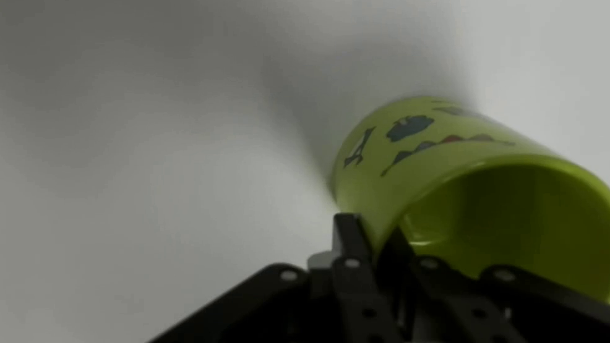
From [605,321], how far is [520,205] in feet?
0.292

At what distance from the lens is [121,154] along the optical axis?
213mm

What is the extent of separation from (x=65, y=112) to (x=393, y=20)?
0.154 m

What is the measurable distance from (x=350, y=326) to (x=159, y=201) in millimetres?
156

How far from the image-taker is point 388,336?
0.090 meters

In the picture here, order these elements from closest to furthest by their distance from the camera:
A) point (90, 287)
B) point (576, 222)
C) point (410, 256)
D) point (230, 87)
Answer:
point (410, 256) < point (576, 222) < point (230, 87) < point (90, 287)

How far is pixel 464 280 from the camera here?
0.398ft

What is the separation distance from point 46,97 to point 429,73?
0.177 m

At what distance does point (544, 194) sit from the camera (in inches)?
6.80

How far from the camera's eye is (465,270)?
8.63 inches

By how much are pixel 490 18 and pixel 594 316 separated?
0.153 m

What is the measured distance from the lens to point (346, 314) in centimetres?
9.7

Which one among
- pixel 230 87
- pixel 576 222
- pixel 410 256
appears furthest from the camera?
pixel 230 87

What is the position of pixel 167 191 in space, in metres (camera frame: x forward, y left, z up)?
(0.223, 0.068, -0.010)

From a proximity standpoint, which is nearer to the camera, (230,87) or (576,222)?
(576,222)

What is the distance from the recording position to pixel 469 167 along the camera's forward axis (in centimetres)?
13.3

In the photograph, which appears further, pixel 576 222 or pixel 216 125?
pixel 216 125

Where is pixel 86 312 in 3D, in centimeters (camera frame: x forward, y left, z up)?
(24.1, 12.0, -7.7)

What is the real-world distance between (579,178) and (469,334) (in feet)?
0.227

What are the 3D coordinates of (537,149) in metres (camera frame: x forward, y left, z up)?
(0.140, -0.070, 0.007)

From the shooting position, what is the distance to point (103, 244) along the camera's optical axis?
0.228 metres

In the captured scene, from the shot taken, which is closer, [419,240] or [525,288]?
[525,288]

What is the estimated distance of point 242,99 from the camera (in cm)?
21.3
